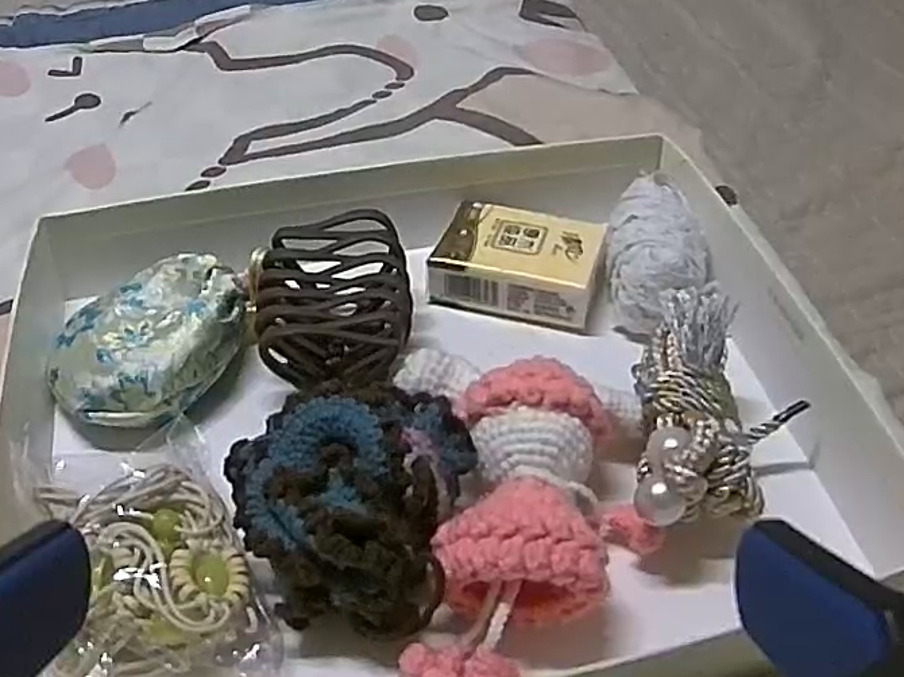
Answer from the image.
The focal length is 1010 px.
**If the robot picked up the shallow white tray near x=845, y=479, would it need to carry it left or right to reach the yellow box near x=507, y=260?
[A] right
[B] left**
[B]

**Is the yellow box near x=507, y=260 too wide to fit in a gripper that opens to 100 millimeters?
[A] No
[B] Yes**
[A]

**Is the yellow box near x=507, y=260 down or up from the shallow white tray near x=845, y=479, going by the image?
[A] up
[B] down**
[A]

